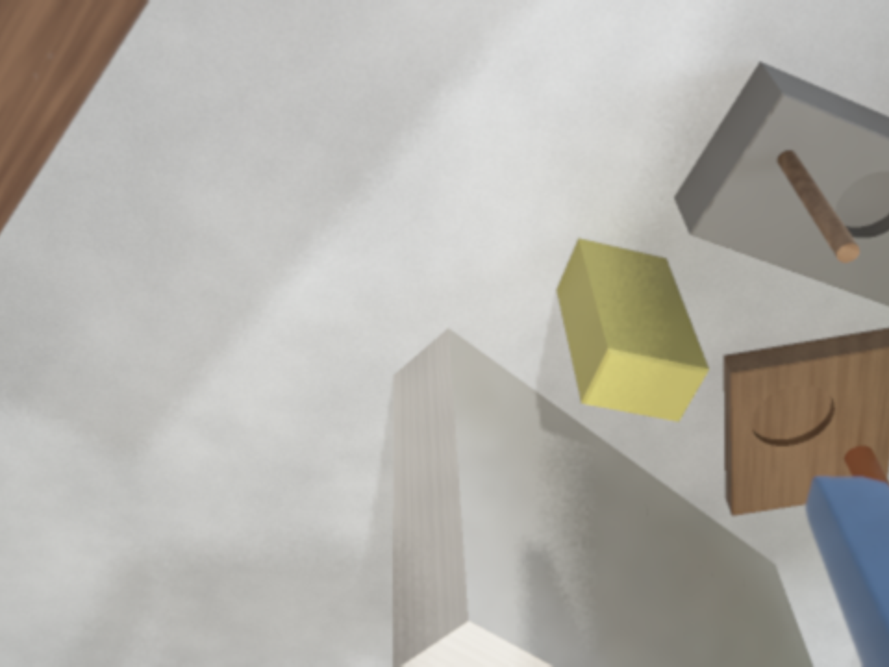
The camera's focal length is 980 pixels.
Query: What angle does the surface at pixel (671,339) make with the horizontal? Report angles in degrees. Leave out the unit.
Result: 90
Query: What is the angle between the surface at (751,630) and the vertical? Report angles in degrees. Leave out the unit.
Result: 0
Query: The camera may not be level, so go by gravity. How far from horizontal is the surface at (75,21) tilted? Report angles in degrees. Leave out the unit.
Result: 0
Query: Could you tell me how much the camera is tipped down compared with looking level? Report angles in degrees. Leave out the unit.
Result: 52
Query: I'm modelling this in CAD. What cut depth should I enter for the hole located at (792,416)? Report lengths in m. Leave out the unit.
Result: 0.003
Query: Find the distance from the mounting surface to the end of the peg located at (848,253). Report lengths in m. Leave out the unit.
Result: 0.042
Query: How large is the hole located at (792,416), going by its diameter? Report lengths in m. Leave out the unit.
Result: 0.026
